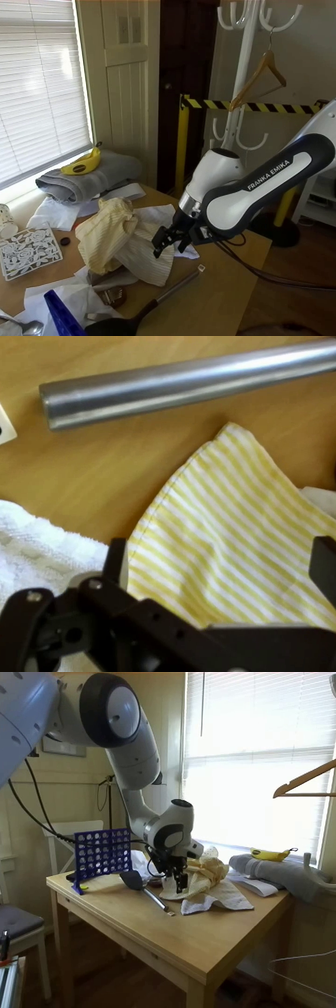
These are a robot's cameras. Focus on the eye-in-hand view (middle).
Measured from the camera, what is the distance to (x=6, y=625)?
0.093m

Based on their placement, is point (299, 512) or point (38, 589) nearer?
point (38, 589)

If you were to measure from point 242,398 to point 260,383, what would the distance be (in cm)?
3.2

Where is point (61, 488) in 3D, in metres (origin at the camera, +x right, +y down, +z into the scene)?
(-0.058, -0.009, 0.186)

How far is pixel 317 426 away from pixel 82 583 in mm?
199

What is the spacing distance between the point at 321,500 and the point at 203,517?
10.0 centimetres

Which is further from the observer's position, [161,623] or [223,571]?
[223,571]

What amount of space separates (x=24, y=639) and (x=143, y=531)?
4.60 inches

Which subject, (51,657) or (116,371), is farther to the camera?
(116,371)

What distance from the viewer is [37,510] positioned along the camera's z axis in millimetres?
186

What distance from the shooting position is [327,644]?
3.56 inches

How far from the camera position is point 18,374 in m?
0.155

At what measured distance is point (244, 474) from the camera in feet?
0.716

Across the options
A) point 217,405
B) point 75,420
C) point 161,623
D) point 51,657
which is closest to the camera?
point 161,623

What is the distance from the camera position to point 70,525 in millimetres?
198

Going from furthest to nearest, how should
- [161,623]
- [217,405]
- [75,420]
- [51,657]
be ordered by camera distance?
[217,405] → [75,420] → [51,657] → [161,623]

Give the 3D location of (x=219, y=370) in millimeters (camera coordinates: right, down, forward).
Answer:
(24, -64, 165)

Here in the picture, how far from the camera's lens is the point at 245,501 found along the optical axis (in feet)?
0.732

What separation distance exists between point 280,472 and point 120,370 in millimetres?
120

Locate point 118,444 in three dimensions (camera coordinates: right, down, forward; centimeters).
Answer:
(-2.7, -3.3, 18.8)

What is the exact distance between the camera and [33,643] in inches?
3.52

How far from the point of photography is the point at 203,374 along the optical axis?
16.3 cm

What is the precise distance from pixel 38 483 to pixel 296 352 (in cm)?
14.9
